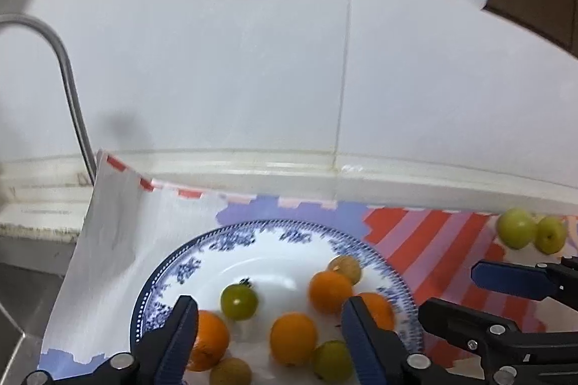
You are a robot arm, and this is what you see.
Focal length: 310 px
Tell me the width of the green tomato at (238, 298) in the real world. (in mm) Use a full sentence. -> The green tomato at (238, 298) is approximately 27 mm in width.
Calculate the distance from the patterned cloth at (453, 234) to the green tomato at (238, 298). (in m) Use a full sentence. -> From the patterned cloth at (453, 234) to the green tomato at (238, 298) it is 0.249 m.
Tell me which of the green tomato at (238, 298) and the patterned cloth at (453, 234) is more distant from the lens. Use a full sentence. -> Given the green tomato at (238, 298) and the patterned cloth at (453, 234), the farther one from the lens is the patterned cloth.
